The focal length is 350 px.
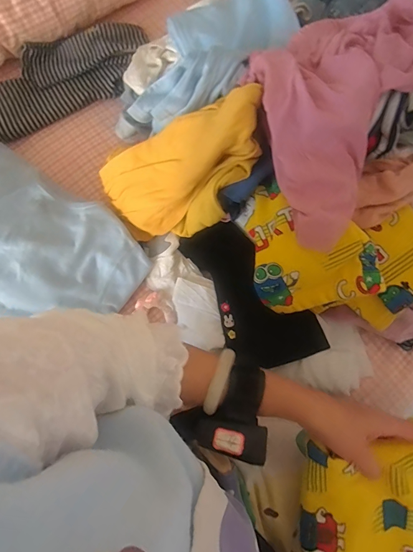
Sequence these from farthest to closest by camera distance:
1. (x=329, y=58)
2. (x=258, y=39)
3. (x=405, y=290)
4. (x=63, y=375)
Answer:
(x=258, y=39) > (x=405, y=290) > (x=329, y=58) > (x=63, y=375)

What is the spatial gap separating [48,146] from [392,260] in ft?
1.882

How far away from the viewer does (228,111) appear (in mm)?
395

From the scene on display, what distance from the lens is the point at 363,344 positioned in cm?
51.3

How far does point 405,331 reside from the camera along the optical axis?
473 millimetres

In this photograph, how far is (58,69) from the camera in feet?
2.095

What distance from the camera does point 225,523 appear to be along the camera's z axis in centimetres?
27.3

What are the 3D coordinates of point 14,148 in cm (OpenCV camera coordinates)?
(-32.7, -21.8, 61.0)

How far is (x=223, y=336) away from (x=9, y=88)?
571 mm

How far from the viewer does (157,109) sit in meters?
0.453

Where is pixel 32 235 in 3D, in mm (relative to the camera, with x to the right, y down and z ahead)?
(-244, -57, 503)

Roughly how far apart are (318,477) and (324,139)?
34.9 centimetres

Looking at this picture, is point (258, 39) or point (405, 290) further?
point (258, 39)

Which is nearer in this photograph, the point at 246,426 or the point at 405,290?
the point at 246,426

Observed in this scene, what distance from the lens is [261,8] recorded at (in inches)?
19.21

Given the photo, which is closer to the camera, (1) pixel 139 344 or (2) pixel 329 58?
(1) pixel 139 344

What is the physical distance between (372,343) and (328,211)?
254 millimetres

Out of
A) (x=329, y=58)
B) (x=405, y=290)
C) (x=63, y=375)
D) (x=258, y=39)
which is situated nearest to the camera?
(x=63, y=375)

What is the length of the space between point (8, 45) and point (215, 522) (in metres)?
0.744

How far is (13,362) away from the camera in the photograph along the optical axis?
22.0 centimetres

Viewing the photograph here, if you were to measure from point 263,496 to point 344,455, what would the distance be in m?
0.120

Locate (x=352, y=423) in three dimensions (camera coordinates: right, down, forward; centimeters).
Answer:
(14.5, 14.6, 35.2)

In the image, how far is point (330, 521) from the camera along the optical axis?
0.358m
